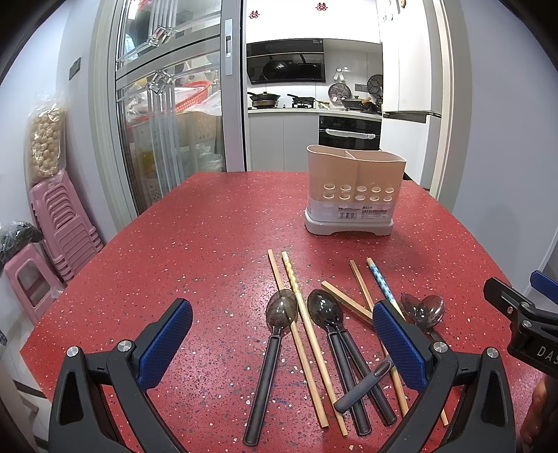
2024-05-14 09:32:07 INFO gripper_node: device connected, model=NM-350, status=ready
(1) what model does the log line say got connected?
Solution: NM-350
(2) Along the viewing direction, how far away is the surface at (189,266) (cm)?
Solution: Around 28.4 cm.
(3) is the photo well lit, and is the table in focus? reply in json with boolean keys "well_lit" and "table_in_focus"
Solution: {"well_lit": true, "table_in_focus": true}
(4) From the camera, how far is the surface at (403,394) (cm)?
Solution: Around 12.7 cm.
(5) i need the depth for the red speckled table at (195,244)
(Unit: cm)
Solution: Around 32.8 cm.
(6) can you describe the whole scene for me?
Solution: a red speckled table has dark spoons and several thin sticks lying on it, with a beige two-compartment holder standing near the far end. black and blue gripper fingers reach in from the bottom corners. behind the table there's a kitchen with pans and white cabinets, plus a glass-doored cabinet and some stacked pinkish plastic stools off to the left.
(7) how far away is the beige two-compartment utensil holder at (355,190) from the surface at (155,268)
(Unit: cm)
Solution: Around 31.9 cm.
